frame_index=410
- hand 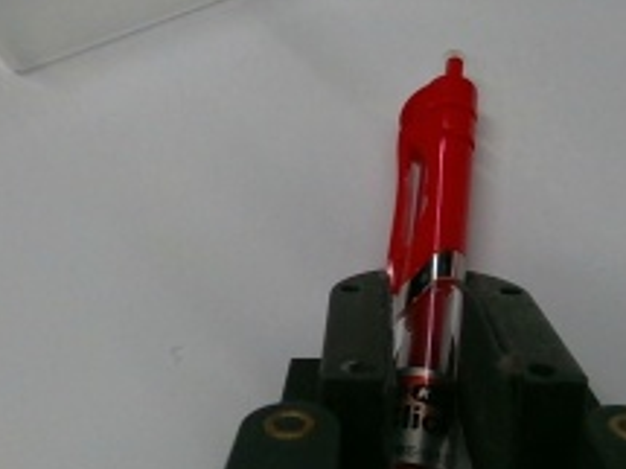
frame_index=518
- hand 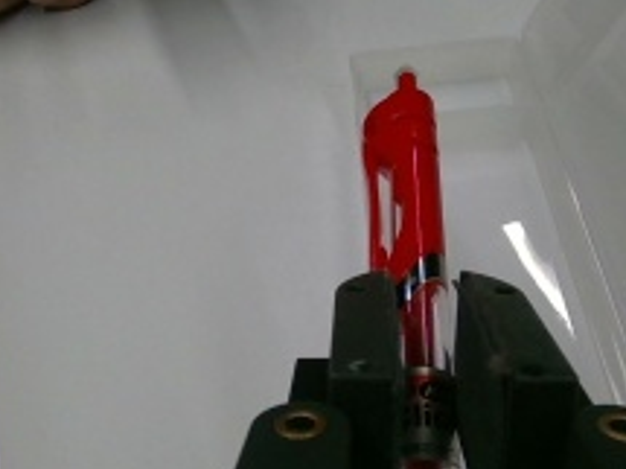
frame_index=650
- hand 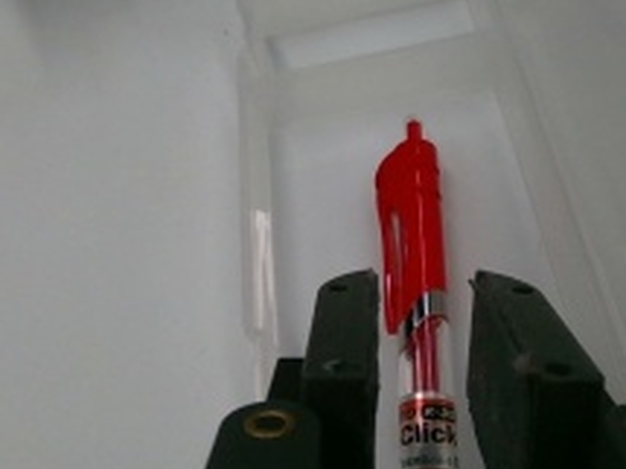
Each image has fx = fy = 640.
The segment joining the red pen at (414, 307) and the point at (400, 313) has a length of 0.4 cm.
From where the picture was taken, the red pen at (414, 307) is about 12.1 cm away.
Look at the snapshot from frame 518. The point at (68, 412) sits 20.8 cm from the camera.
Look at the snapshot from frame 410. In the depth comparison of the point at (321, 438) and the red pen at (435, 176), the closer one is the point at (321, 438).
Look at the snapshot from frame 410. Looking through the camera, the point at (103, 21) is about 16.5 cm away.
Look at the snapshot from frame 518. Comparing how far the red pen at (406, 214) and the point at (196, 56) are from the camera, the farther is the point at (196, 56).
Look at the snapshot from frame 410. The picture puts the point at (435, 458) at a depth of 8.3 cm.
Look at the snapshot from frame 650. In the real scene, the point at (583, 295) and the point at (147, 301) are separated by 10.8 cm, point to point.
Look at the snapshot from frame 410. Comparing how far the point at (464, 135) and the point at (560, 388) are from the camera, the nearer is the point at (560, 388).
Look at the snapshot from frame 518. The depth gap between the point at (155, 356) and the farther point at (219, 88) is 8.5 cm.
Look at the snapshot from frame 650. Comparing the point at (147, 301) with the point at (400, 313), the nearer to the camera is the point at (400, 313).
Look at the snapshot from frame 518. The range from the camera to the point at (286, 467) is 6.1 cm.
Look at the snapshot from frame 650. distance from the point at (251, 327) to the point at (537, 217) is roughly 7.5 cm
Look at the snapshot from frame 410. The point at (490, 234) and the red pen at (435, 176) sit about 1.7 cm from each other.
